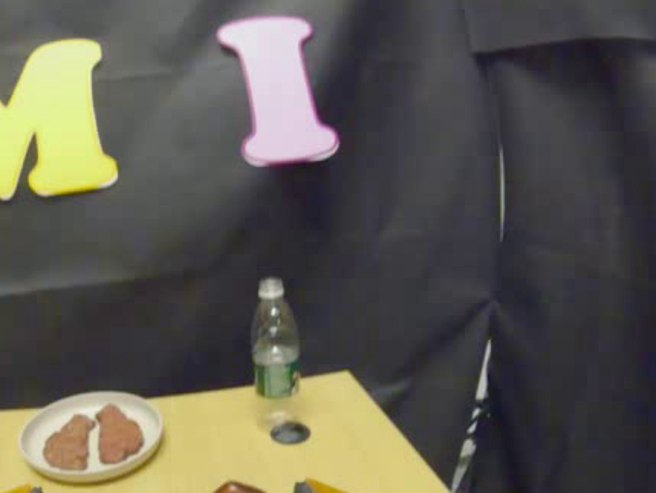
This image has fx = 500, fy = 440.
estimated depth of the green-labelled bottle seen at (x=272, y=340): 23 in.
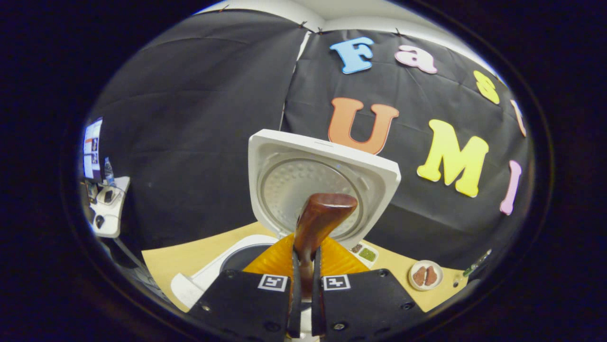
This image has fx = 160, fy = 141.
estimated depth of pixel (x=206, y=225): 30 in.
